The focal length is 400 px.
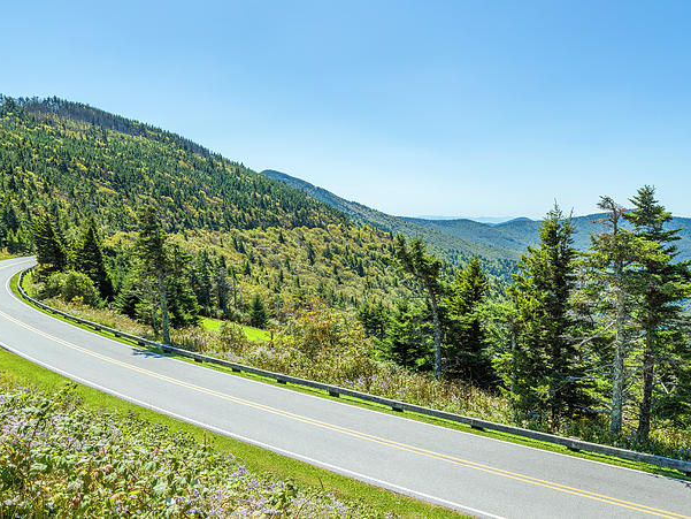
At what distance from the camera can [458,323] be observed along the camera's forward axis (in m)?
25.6

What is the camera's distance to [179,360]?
960 inches

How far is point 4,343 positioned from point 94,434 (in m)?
25.9

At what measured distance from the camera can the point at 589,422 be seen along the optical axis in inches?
718

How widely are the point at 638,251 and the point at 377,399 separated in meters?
12.4

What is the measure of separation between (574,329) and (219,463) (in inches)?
678

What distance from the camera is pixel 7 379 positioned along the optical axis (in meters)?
16.6

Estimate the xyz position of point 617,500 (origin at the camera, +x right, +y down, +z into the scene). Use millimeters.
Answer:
(7617, 6705, 10362)

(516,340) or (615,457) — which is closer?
(615,457)

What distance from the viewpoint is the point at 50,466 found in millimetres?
5064

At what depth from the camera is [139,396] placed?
18.3 meters

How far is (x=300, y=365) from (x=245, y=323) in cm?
5656

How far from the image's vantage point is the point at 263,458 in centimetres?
1272

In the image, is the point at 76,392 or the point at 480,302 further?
the point at 480,302

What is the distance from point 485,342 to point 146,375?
63.0 ft

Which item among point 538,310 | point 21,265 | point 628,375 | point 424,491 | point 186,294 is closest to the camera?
point 424,491

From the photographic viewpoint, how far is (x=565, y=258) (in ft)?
63.4

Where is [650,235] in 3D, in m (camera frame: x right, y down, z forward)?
(14.09, -1.09, 17.04)

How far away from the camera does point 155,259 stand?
93.8 ft

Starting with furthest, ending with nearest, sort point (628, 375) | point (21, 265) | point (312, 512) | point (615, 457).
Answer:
point (21, 265)
point (628, 375)
point (615, 457)
point (312, 512)

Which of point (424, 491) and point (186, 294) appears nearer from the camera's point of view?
point (424, 491)

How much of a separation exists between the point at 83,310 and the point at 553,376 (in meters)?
39.7

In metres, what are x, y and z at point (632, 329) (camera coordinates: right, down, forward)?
(12.53, 3.07, 16.11)
